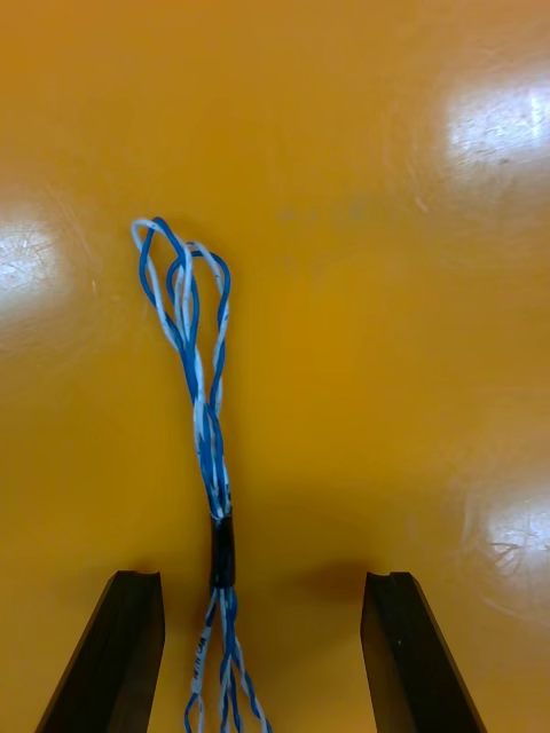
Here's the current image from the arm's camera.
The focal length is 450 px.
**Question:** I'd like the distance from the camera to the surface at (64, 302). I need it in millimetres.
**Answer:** 93 millimetres.

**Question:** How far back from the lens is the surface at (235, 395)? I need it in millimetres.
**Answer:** 98 millimetres from the camera.

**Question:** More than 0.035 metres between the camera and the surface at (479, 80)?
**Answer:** yes

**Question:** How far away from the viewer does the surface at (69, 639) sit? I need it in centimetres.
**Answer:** It's 11.0 centimetres away.

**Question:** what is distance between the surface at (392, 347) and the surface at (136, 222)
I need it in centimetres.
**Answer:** 5.8 centimetres

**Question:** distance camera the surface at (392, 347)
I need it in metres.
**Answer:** Roughly 0.097 metres from the viewpoint.

